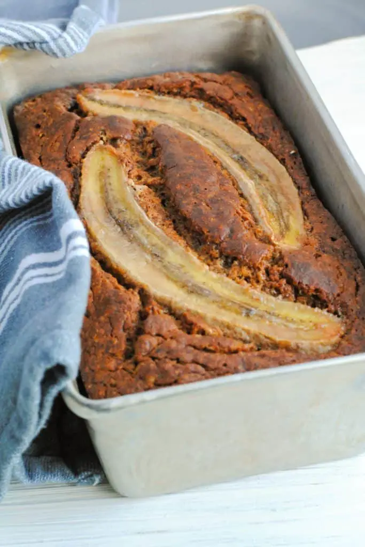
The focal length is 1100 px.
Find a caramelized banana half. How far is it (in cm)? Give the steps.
Pixel: (186, 269)
Opposite edges: (82, 195), (326, 350)
Size in the image = sqrt((326 - 82)^2 + (350 - 195)^2) = 289 px
True size ≈ 13.5 cm
Distance = focal length * true size / size in the image = 1100 * 13.5 / 289 = 51.4 cm
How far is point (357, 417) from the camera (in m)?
0.491
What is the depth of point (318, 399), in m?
0.470
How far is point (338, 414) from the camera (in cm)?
48.5
